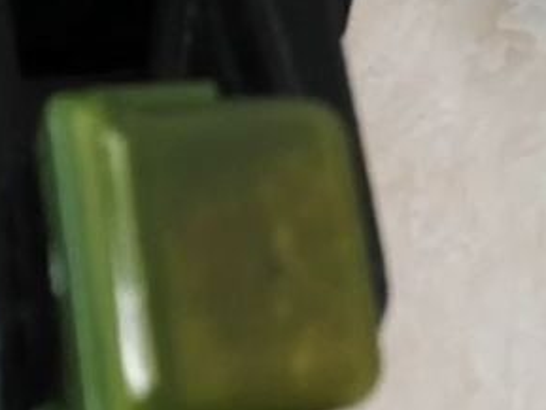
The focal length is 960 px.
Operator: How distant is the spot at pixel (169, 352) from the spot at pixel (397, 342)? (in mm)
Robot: 251
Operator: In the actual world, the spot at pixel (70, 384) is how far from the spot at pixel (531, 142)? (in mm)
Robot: 244
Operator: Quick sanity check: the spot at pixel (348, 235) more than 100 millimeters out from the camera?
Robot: no
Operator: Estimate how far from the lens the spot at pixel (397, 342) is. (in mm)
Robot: 308
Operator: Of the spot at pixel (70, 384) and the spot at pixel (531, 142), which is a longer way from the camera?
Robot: spot at pixel (531, 142)
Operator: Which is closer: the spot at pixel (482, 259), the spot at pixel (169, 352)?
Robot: spot at pixel (169, 352)
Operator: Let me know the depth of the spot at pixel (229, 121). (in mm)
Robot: 72
